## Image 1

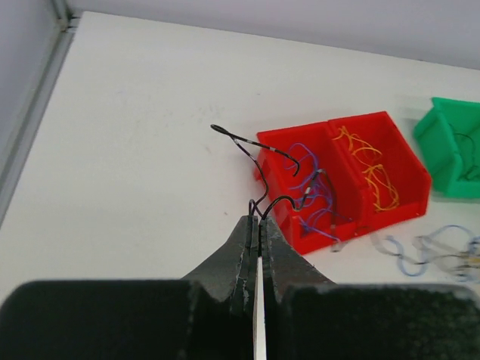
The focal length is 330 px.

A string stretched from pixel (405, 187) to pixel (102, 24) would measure 670 mm.
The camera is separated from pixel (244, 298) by 63 mm.
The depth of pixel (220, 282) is 74 mm.
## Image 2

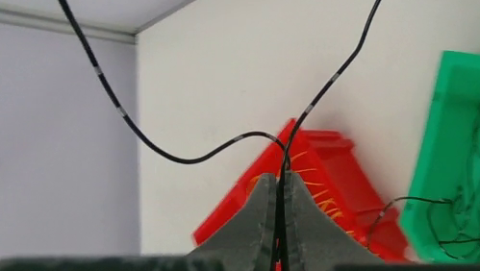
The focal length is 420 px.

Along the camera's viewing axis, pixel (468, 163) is 337 mm out.
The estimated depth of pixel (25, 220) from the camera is 802 mm.
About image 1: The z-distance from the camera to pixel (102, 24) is 691 mm.
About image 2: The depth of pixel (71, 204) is 853 mm.
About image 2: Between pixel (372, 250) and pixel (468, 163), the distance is 112 mm.
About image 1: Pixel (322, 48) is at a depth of 736 mm.
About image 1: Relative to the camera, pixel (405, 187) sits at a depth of 514 mm.
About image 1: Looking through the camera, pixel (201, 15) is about 702 mm away.
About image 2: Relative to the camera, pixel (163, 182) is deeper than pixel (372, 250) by 430 mm.
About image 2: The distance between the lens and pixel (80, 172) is 867 mm.
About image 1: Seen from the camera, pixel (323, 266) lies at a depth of 473 mm.
